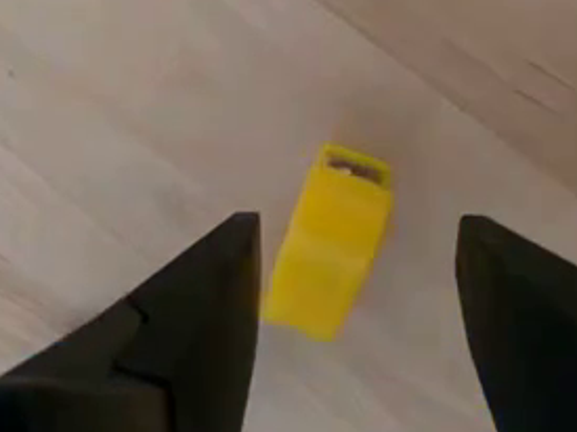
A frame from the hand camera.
gripper opening for the small yellow stapler (cm): 1.7
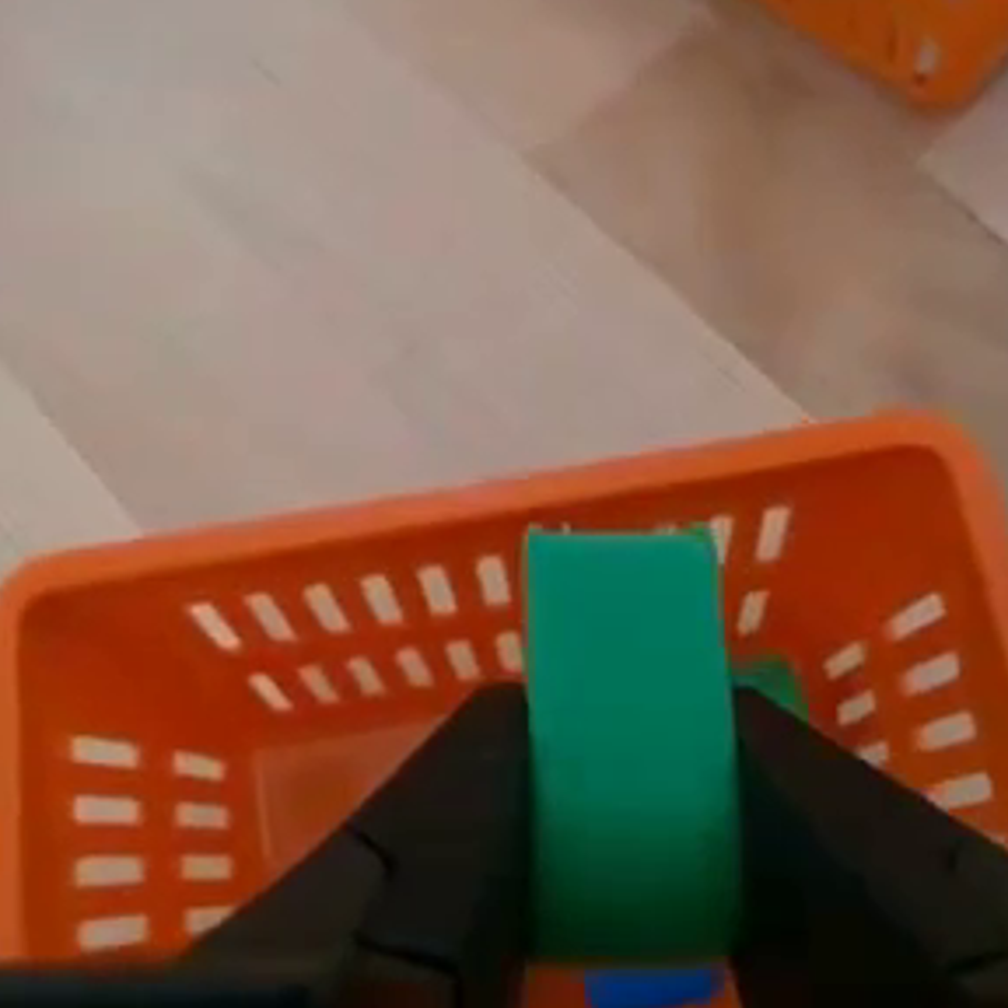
gripper opening for the green stapler (cm): 1.7
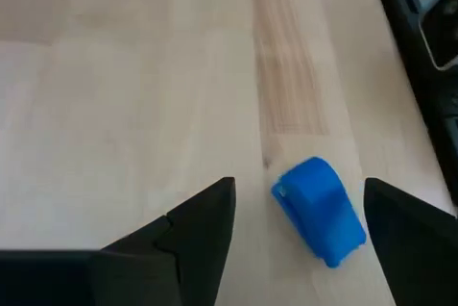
gripper opening for the stapler (cm): 2.5
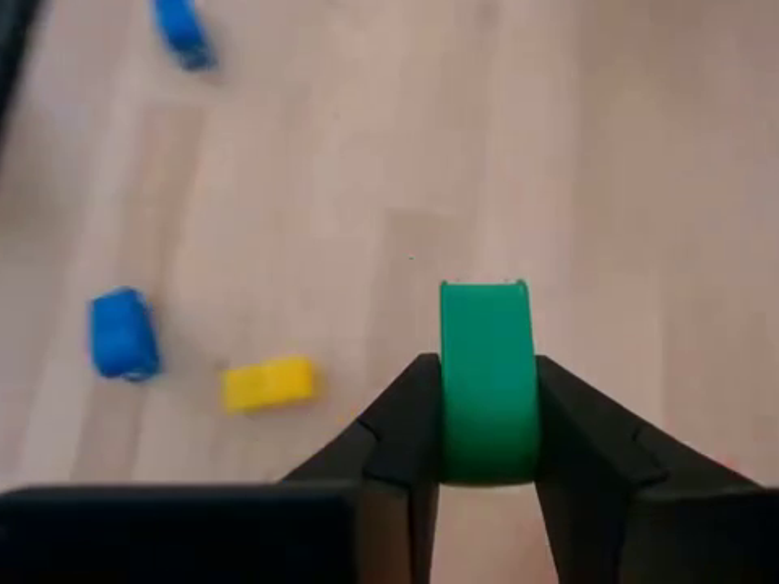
gripper opening for the small green stapler (cm): 1.6
